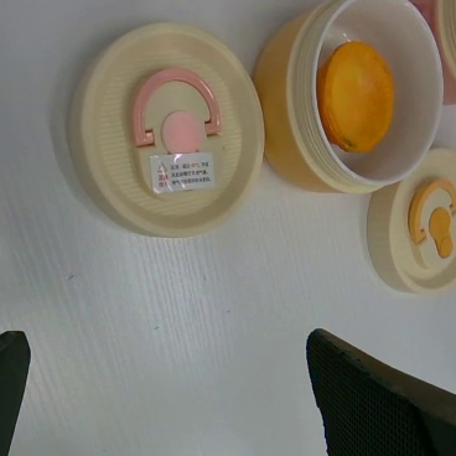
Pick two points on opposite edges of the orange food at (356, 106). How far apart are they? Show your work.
Actual size ≈ 6.4 cm
Endpoints: (356, 42), (356, 151)
Apparent size = 151 − 42 = 109 px
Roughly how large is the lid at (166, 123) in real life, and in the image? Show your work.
Actual size ≈ 11.2 cm
Endpoints: (166, 24), (166, 236)
Apparent size = 236 − 24 = 212 px
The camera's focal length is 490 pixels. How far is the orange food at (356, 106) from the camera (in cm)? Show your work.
Depth = focal length × actual size / apparent size = 490 × 6.4 / 109 = 28.8 cm
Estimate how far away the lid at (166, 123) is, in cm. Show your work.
Depth = focal length × actual size / apparent size = 490 × 11.2 / 212 = 25.9 cm
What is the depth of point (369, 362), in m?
0.113
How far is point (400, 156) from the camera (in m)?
0.306
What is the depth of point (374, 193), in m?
0.362
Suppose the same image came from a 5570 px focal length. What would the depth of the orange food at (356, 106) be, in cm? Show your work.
Depth = focal length × actual size / apparent size = 5570 × 6.4 / 109 = 327.0 cm
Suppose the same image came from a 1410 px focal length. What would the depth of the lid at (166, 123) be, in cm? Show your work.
Depth = focal length × actual size / apparent size = 1410 × 11.2 / 212 = 74.5 cm
